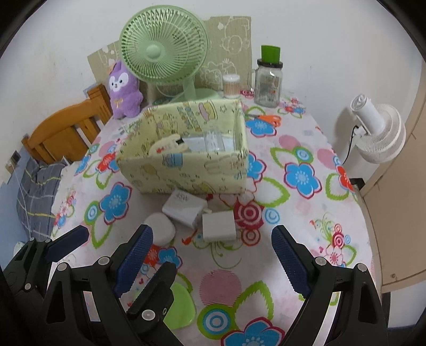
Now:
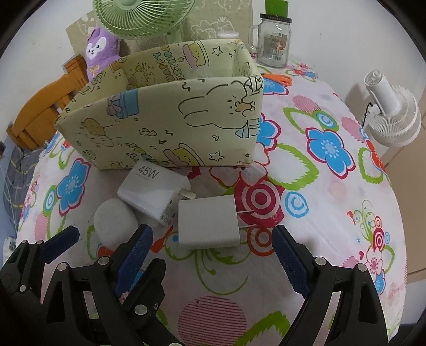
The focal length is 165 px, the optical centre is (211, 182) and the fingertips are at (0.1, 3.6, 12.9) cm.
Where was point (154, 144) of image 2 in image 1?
[187, 181]
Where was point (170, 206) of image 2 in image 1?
[197, 217]
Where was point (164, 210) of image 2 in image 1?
[194, 220]
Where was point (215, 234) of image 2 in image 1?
[222, 231]
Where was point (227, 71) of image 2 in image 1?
[230, 123]
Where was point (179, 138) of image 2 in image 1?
[202, 178]
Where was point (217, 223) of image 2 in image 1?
[224, 226]
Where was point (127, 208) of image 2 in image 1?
[168, 219]
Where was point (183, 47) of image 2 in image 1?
[199, 105]
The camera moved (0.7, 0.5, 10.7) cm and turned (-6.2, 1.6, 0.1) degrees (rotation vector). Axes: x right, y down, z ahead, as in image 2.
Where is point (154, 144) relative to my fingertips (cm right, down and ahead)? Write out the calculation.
In image 1: (187, 181)
Lens distortion: too large to triangulate
Estimated depth ≈ 13.2 cm
Right of the camera ≈ -4.9 cm
Down from the camera ≈ -3.2 cm
Offset = (right, down, depth) - fingertips = (-4.9, -3.2, 13.2) - (0.1, 3.6, 12.9) = (-5.0, -6.8, 0.3) cm
Would the fingertips close on that exact spot? no
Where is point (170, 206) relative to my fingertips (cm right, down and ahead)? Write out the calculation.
In image 1: (197, 217)
Lens distortion: small
Without the rotation = (197, 217) rotated by (6.2, -1.6, -0.1) degrees = (193, 199)
Disparity in x = 193 - 170 = 23 px
Pixels from centre = 193 - 211 = -18 px
Depth = (focal length * move right - pixels from centre * move ahead) / disparity = (165 * 0.7 - (-18) * 10.7) / 23 = (115.5 - (-192.6)) / 23 = 308.1 / 23 = 13.4 cm
Right of the camera ≈ -3.5 cm
Down from the camera ≈ 2.0 cm
Offset = (right, down, depth) - fingertips = (-3.5, 2.0, 13.4) - (0.1, 3.6, 12.9) = (-3.6, -1.6, 0.5) cm
Would the fingertips close on that exact spot? maybe
